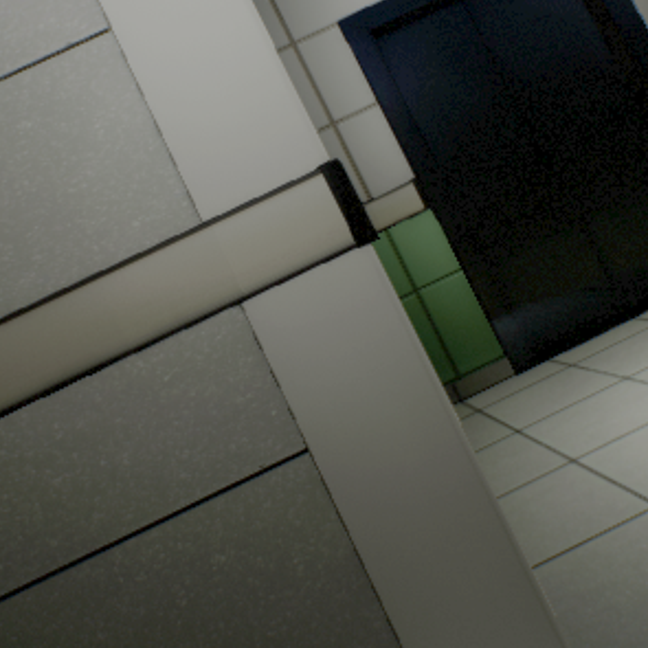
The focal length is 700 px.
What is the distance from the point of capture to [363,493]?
4.83 feet

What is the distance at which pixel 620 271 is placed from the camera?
13.3 feet

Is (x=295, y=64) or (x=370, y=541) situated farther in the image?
(x=295, y=64)

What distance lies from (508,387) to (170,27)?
2.80 metres

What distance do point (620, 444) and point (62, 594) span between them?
1863 millimetres

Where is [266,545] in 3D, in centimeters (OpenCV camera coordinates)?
(-12, 43, 148)

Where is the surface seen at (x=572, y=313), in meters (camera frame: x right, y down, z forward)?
(1.32, -0.10, 4.04)

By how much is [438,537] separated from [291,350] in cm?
46

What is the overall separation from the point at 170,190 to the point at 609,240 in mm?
3228

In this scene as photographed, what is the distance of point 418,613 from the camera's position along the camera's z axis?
4.91 feet

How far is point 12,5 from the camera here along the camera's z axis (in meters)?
1.37

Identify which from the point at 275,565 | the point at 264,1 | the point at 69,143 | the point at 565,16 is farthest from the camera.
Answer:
the point at 565,16

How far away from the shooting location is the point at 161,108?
139cm

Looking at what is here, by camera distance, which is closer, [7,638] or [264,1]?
[7,638]

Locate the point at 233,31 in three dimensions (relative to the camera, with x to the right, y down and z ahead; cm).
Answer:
(-19, -62, 140)

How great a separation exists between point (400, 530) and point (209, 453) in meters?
0.40

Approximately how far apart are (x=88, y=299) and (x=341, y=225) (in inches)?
20.9

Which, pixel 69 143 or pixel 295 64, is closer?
pixel 69 143

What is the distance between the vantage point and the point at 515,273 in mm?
3993

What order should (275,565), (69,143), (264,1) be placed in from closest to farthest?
(69,143) < (275,565) < (264,1)

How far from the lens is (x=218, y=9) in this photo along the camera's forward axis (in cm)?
139

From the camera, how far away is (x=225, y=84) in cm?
140

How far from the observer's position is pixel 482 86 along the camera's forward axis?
12.9 ft
